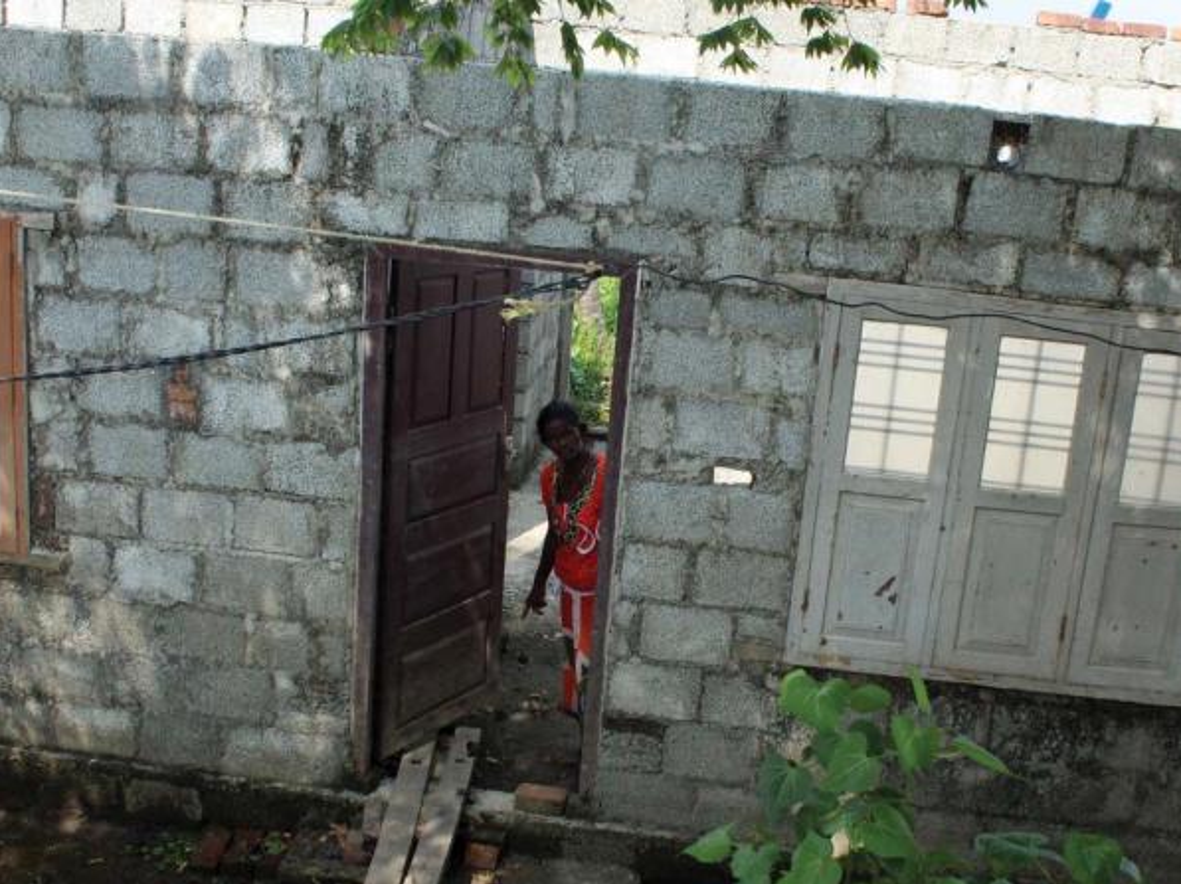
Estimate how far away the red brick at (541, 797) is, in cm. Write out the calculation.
Opposite edges: (513, 796), (567, 802)
Real span ≈ 23.0 cm
Span in the image = √((567 - 513)² + (802 - 796)²) = 54 px
Focal length ≈ 1210 px
Distance = focal length × real span / span in the image = 1210 × 23.0 / 54 = 515.4 cm
